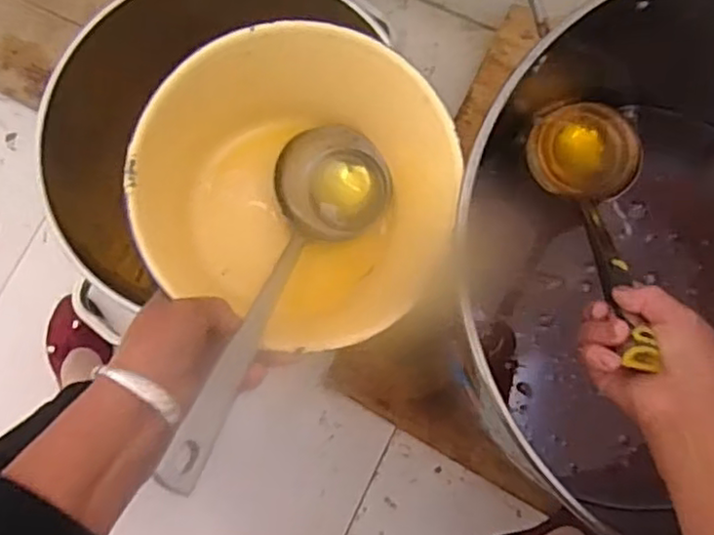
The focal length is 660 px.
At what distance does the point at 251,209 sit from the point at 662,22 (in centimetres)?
46.4

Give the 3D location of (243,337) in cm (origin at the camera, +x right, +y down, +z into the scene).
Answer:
(-7.2, 4.4, 40.7)

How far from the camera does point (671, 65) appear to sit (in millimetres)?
689

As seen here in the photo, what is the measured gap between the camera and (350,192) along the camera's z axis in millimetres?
516

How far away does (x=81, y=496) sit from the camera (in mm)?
311

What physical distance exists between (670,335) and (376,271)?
0.739 ft

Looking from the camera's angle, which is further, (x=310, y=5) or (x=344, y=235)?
(x=310, y=5)

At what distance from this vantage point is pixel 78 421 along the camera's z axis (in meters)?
0.330

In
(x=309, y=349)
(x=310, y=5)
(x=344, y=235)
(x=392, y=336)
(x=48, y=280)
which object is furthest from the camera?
(x=48, y=280)

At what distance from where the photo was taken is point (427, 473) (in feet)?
2.955

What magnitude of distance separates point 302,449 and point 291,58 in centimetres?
59.2

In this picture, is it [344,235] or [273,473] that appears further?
[273,473]

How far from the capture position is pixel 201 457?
340mm

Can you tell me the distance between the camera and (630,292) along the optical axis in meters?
0.445

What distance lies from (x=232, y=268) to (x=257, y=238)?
0.104ft

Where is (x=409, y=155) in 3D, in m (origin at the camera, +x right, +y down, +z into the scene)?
(0.038, -0.084, 0.501)

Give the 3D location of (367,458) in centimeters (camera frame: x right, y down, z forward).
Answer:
(1.1, 26.0, 90.1)

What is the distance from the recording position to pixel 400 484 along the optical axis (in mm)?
897

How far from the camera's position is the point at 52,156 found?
0.611 metres

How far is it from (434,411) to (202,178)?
491 millimetres

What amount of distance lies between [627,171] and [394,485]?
0.501 metres

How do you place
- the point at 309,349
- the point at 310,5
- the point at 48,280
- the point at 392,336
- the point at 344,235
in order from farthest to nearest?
the point at 48,280
the point at 392,336
the point at 310,5
the point at 344,235
the point at 309,349
